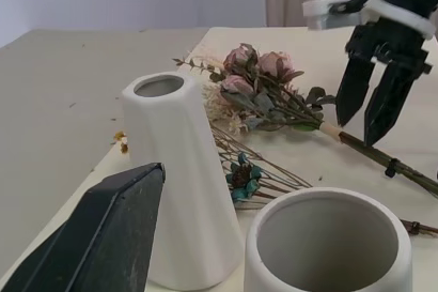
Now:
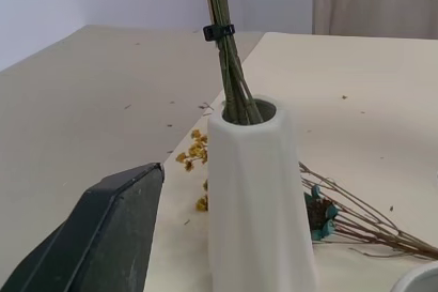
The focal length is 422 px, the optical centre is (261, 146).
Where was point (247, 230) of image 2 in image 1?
[169, 196]
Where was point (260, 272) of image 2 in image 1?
[186, 236]
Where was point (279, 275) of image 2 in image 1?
[204, 239]
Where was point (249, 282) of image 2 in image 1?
[177, 247]
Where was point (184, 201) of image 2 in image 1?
hidden
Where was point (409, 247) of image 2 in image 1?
hidden
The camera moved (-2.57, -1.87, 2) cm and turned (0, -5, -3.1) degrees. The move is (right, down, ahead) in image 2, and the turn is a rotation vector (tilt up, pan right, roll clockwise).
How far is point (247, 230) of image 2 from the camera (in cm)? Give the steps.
Match in image 1: (169, 196)
Lens distortion: small
Corrected for the turn = (169, 196) rotated by (0, 5, 3.1) degrees = (204, 191)
Shift in x = 204 − 247 = -43 px
Pixels from centre = 204 − 261 = -57 px
Depth = (focal length × move right − pixels from centre × move ahead) / shift = (422 × (-2.57) − (-57) × 2) / (-43) = (-1084.54 − (-114)) / (-43) = -970.54 / (-43) = 22.6 cm
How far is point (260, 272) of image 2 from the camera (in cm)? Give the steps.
Match in image 1: (186, 236)
Lens distortion: small
Corrected for the turn = (186, 236) rotated by (0, 5, 3.1) degrees = (219, 232)
Shift in x = 219 − 260 = -41 px
Pixels from centre = 219 − 261 = -42 px
Depth = (focal length × move right − pixels from centre × move ahead) / shift = (422 × (-2.57) − (-42) × 2) / (-41) = (-1084.54 − (-84)) / (-41) = -1000.54 / (-41) = 24.4 cm
